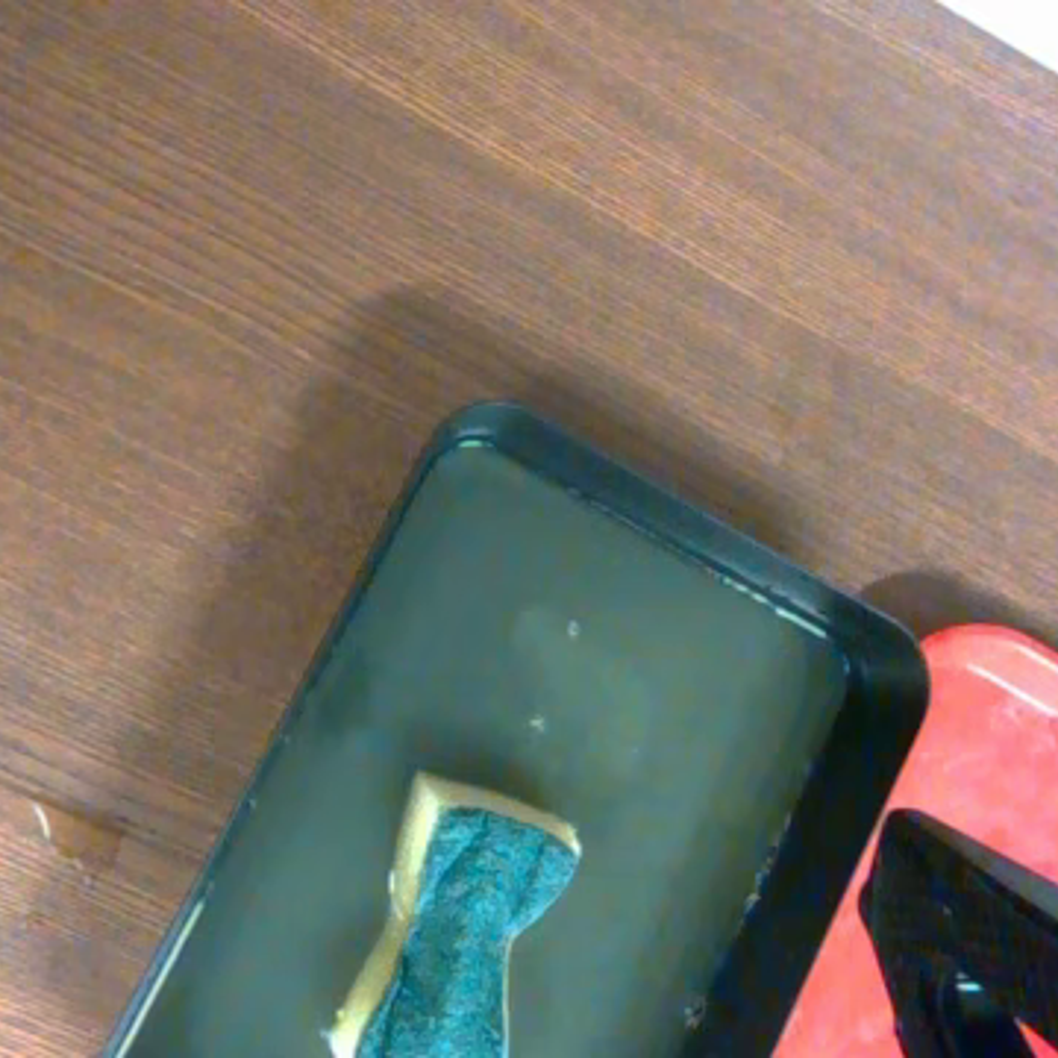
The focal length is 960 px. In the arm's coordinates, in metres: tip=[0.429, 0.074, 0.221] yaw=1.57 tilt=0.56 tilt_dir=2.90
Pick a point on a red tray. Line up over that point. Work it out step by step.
Red tray: at (1053, 765)
Spot straight below the gripper: (303, 692)
Gap right in the image ≈ 0.285 m
Gap up in the image ≈ -0.031 m
Image right, in the arm's axes = (cos(yaw), sin(yaw)) = (cos(1.57), sin(1.57)) = (0.001, 1.000)
Image up, in the arm's axes = (-sin(yaw), cos(yaw)) = (-1.000, 0.001)
Move = gap right × image right + gap up × image up = 0.285 × (0.001, 1.000) + (-0.031) × (-1.000, 0.001) = (0.031, 0.285) m
Goal = tip + move = (0.429, 0.074) + (0.031, 0.285) = (0.460, 0.359) m
Length of the move = √(0.031² + 0.285²) = 0.287 m
Lined up before the move (within 0.02 m)? 0.287 ≥ 0.02, so no
